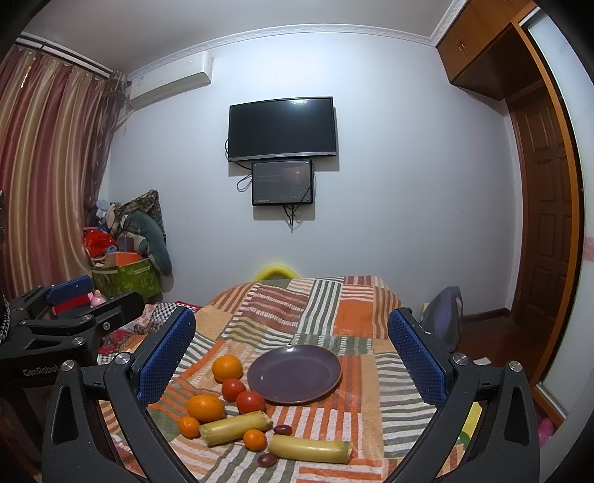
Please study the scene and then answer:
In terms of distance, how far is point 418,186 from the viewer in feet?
4.470

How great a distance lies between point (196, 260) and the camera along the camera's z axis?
64.29 inches

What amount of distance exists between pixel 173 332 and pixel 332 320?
0.612m

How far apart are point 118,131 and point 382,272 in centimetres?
266.9

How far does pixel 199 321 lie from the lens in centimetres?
61.0

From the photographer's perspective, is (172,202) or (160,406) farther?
(172,202)

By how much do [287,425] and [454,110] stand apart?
6.854 feet

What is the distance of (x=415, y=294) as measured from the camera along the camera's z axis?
1473mm

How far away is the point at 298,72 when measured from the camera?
4.389ft

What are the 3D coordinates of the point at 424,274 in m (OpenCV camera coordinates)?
(0.964, 0.203, 1.444)

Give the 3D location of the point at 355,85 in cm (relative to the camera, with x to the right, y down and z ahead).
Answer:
(46.4, -115.2, 130.6)

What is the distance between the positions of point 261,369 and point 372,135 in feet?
4.910

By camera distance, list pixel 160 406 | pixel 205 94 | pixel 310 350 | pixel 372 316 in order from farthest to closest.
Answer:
pixel 205 94 → pixel 372 316 → pixel 310 350 → pixel 160 406

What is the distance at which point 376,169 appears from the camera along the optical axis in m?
1.388

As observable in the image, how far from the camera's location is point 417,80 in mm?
1224

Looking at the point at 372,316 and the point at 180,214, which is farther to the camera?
the point at 180,214

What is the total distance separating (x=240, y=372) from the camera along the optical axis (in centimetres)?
42.0

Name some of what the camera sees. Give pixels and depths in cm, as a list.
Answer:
- dark chair [444,316]: 120.0 cm
- empty purple plate [294,373]: 42.9 cm
